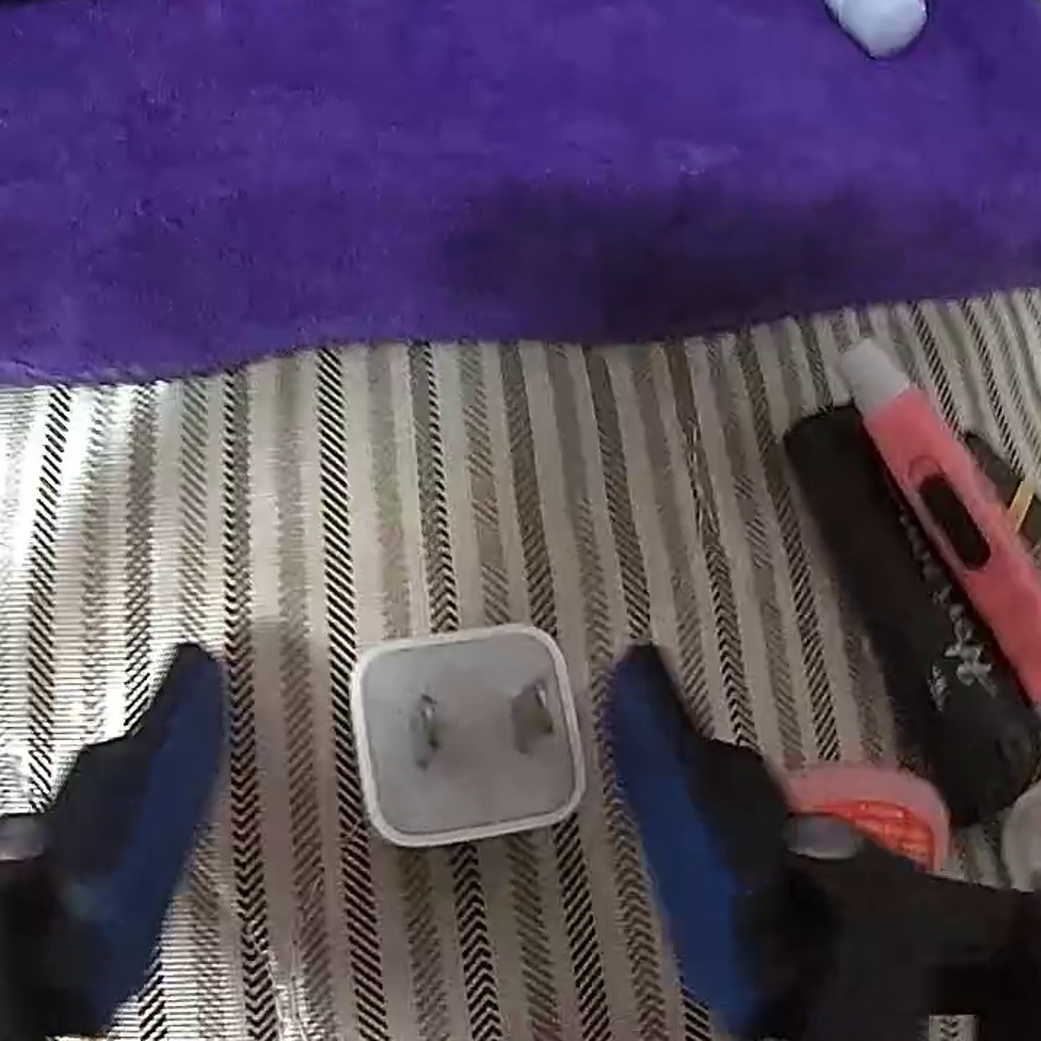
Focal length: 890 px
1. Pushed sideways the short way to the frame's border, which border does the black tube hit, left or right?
right
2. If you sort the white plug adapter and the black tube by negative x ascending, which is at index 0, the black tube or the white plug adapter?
the black tube
